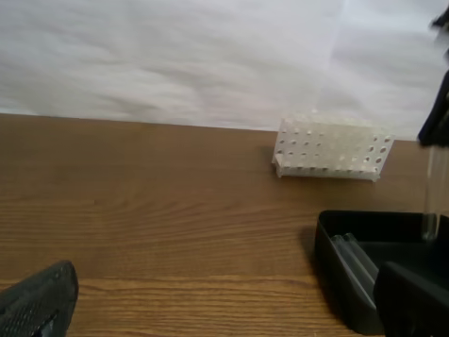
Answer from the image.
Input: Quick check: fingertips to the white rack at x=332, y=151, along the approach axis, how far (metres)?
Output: about 0.382 m
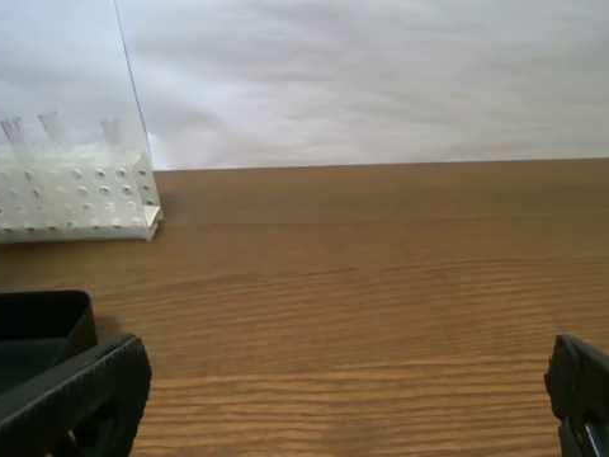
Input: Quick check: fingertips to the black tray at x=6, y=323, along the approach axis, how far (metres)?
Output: about 0.139 m
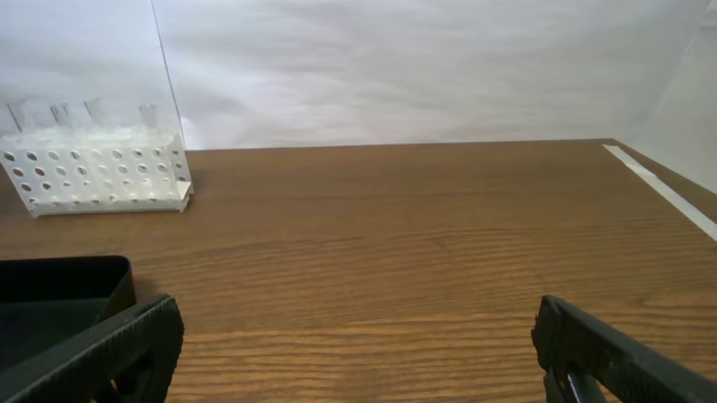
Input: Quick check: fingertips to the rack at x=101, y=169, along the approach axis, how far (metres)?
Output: about 0.287 m
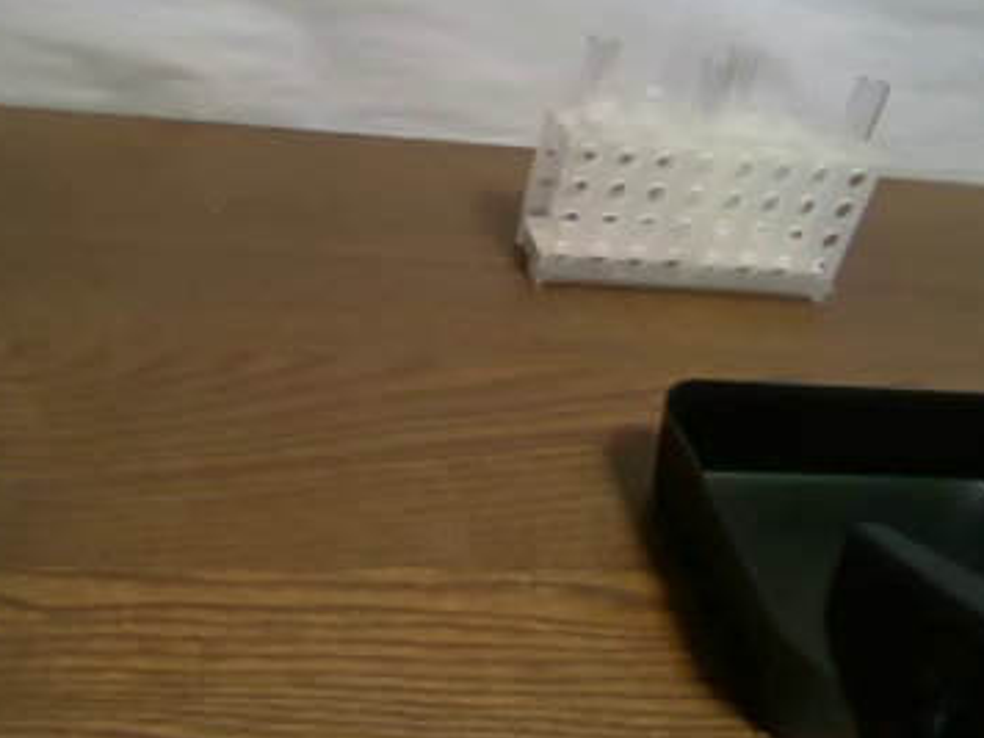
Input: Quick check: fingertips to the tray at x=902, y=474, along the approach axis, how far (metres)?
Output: about 0.237 m
